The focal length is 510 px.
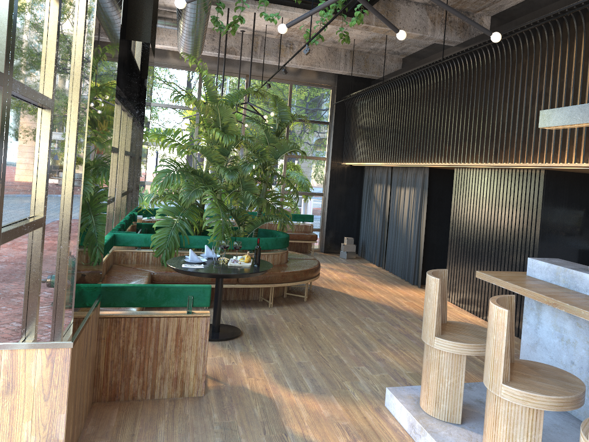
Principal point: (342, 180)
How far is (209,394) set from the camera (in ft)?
13.0

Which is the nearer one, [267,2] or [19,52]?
[19,52]

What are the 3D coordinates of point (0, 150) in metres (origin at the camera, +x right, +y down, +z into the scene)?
(-1.73, -0.15, 2.58)

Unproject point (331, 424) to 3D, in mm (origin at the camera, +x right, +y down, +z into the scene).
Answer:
(-84, 1744, 3647)

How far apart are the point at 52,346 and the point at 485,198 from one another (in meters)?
5.55

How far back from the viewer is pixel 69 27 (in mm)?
2683

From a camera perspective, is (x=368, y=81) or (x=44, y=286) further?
(x=368, y=81)

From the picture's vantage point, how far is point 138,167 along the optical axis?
6.52 m

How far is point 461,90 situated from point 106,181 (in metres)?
4.75

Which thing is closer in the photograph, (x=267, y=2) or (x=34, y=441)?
(x=34, y=441)

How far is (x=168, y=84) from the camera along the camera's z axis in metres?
10.6

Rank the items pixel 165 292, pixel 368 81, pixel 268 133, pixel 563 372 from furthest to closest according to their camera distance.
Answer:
pixel 368 81, pixel 268 133, pixel 165 292, pixel 563 372

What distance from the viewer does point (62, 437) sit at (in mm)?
2735

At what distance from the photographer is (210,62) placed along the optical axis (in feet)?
35.3

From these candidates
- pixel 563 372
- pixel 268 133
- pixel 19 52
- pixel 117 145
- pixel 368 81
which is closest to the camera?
pixel 19 52

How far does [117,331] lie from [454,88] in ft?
16.9

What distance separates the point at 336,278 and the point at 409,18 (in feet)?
14.5

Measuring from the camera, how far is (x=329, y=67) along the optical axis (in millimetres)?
10731

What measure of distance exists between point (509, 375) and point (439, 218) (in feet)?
20.1

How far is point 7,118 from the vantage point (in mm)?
2612

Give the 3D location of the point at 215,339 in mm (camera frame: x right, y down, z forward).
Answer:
(-1293, 1618, 5175)

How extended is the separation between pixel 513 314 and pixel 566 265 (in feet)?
3.81

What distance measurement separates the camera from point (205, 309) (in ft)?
20.6
